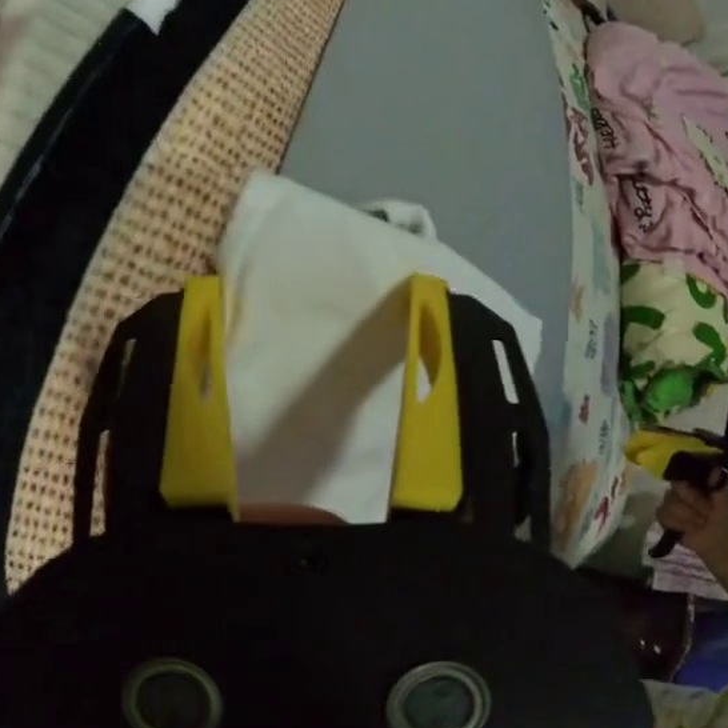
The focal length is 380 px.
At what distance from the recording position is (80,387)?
17.4 centimetres

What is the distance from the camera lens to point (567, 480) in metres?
0.723

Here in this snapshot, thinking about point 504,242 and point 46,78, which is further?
point 504,242

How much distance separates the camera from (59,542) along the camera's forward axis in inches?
6.68

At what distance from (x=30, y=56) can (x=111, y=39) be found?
56 mm

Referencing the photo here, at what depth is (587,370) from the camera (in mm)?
726

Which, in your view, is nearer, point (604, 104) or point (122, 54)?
point (122, 54)

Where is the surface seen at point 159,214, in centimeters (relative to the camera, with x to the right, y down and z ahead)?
(-12.2, -8.5, 18.7)

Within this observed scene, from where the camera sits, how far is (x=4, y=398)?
14.5 cm

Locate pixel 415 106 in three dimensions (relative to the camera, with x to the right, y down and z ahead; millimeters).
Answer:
(59, -248, 308)

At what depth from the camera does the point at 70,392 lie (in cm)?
17.0

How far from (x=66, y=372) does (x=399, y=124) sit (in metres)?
0.332

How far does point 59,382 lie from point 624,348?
4.056 feet

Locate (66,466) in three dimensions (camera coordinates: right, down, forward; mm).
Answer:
(-166, 70, 172)

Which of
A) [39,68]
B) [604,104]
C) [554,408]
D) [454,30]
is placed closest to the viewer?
[39,68]

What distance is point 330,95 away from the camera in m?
0.247

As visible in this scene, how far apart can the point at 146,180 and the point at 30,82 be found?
4.10 inches

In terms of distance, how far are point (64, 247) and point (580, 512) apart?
3.562 ft

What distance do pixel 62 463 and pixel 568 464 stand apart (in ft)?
2.645

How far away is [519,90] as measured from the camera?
472 millimetres

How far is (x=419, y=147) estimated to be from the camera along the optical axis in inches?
12.40

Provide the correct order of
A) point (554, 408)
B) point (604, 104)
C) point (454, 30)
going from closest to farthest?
1. point (454, 30)
2. point (554, 408)
3. point (604, 104)

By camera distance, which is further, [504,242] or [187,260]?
[504,242]
